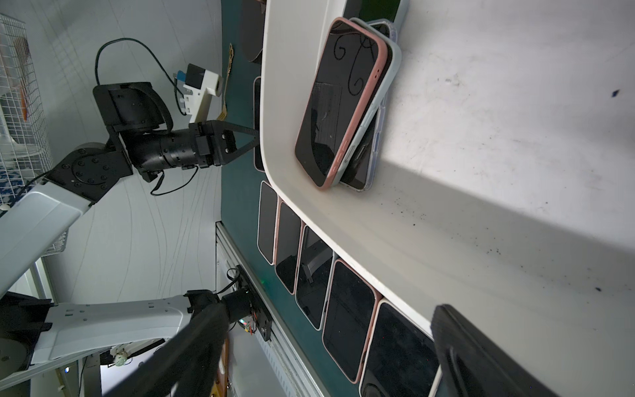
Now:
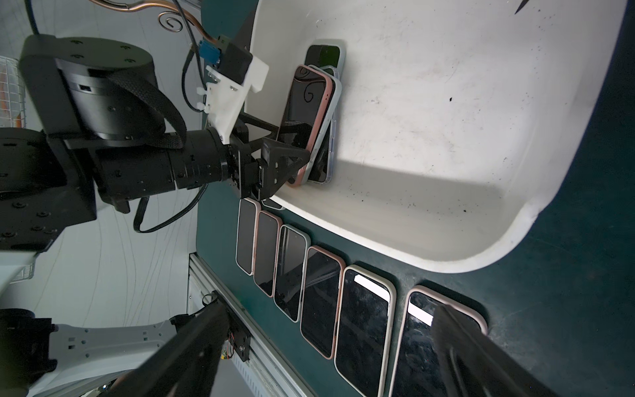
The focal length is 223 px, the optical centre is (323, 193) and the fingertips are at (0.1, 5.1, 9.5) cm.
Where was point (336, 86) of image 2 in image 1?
[393, 55]
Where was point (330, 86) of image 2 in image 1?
[383, 56]
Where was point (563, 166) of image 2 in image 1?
out of view
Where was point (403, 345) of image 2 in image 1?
out of view
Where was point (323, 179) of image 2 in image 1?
[362, 185]
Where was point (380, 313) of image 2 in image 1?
[424, 369]
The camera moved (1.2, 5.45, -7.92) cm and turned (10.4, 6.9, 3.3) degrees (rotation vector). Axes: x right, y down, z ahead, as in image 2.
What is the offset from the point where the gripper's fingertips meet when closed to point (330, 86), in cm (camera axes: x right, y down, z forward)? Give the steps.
In image 1: (383, 56)
Lens distortion: small, but non-square pixels can throw off triangulation
Estimated depth ≈ 28.0 cm
Right of the camera ≈ 0.8 cm
Down from the camera ≈ -12.6 cm
Offset = (right, down, depth) - fingertips = (0.8, -12.6, 28.0) - (0.1, 5.1, 9.5) = (0.7, -17.7, 18.5) cm
Between the fingers? no
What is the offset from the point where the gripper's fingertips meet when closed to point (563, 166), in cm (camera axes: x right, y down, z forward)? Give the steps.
In image 1: out of view, so can't triangulate
Estimated depth ≈ 12.6 cm
Right of the camera = (x - centre x) × depth / focal length = (563 - 323) × 12.6 / 223 = 13.6 cm
Down from the camera = (y - centre y) × depth / focal length = (166 - 193) × 12.6 / 223 = -1.5 cm
Offset = (right, down, depth) - fingertips = (13.6, -1.5, 12.6) - (0.1, 5.1, 9.5) = (13.5, -6.6, 3.1) cm
Between the fingers? no
